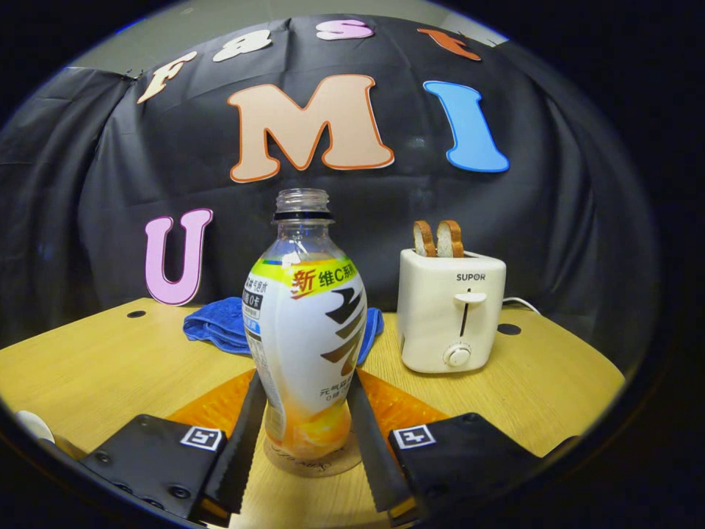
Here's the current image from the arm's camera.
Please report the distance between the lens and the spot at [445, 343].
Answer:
Roughly 0.256 meters.
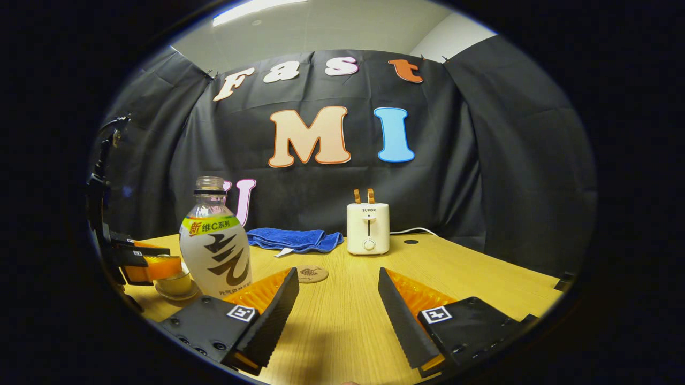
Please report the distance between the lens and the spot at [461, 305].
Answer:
Roughly 0.062 meters.
